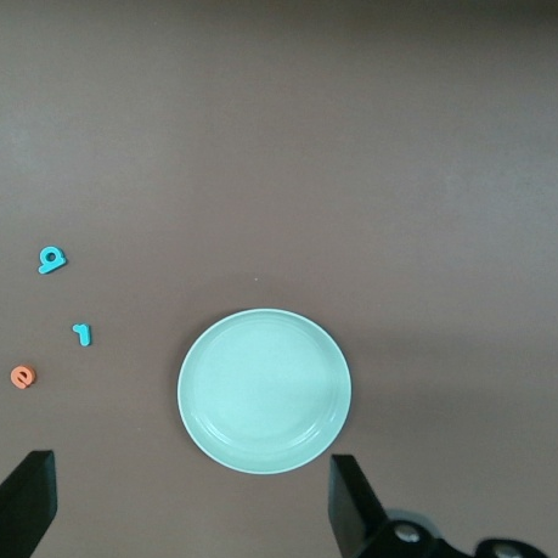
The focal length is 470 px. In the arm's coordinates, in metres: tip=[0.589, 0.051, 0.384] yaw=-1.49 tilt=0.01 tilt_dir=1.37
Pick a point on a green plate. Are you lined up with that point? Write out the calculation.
Green plate: pixel (264, 377)
Spot straight below the gripper: (218, 307)
Error right in the image ≈ 0.053 m
Error up in the image ≈ -0.084 m
Image right, in the arm's axes = (cos(yaw), sin(yaw)) = (cos(-1.49), sin(-1.49)) = (0.081, -0.997)
Image up, in the arm's axes = (-sin(yaw), cos(yaw)) = (0.997, 0.081)
Move = error right * image right + error up * image up = 0.053 * (0.081, -0.997) + (-0.084) * (0.997, 0.081) = (-0.079, -0.060) m
New position = tip + move = (0.589, 0.051) + (-0.079, -0.060) = (0.510, -0.009) m
Length of the move = sqrt((-0.079)^2 + (-0.060)^2) = 0.099 m
Lined up (within 0.02 m)? 0.099 >= 0.02, so no
